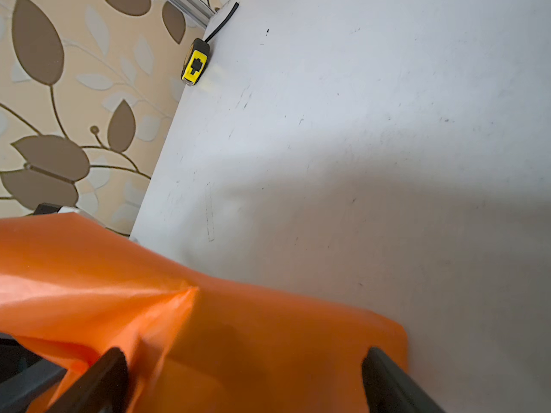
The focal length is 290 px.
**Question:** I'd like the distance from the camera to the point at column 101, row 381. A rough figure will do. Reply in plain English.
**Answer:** The z-distance from the camera to the point at column 101, row 381 is 7 cm.

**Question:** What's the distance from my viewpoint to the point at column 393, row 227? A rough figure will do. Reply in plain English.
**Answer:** Looking through the camera, the point at column 393, row 227 is about 18 cm away.

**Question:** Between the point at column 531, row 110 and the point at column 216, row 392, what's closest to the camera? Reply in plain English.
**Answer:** Looking at the point at column 531, row 110 and the point at column 216, row 392, the camera sits closer to the point at column 216, row 392.

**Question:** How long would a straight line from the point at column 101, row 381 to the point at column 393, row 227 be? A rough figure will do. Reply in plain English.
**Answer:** The direct distance between the point at column 101, row 381 and the point at column 393, row 227 works out to 16 cm.

